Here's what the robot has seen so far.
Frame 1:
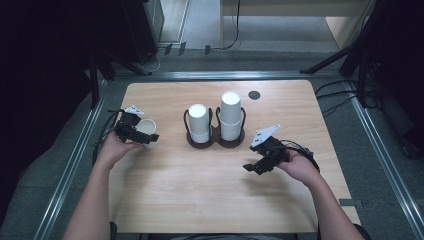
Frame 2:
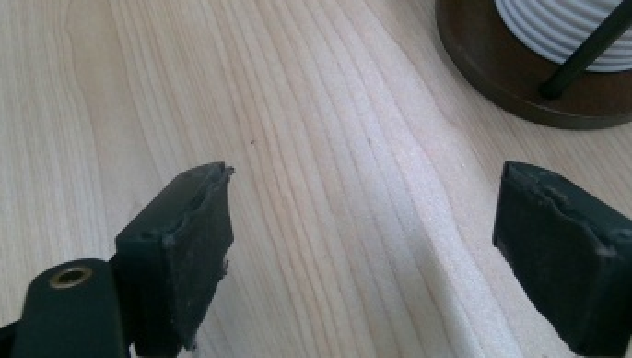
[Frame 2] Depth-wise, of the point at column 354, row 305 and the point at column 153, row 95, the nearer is the point at column 354, row 305.
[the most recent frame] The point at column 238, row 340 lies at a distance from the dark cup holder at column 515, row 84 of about 13.7 cm.
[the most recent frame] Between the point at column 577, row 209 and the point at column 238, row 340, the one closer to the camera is the point at column 577, row 209.
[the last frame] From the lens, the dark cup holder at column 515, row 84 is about 14.9 cm away.
